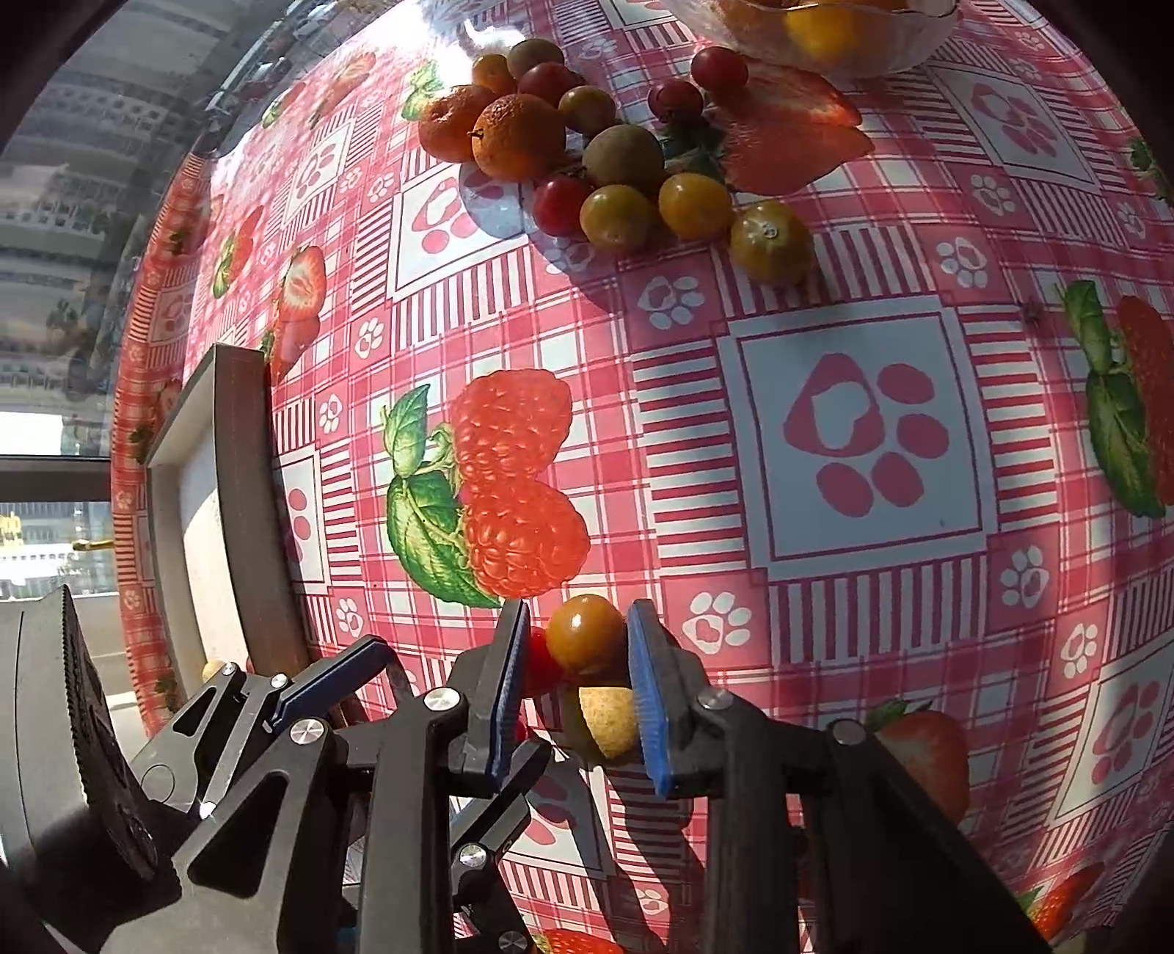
the kiwi distance from viewpoint = 104 mm
object width the orange cherry tomato near (x=585, y=635) = 22 mm
sensor-to-red tomato near (x=541, y=664) distance = 123 mm
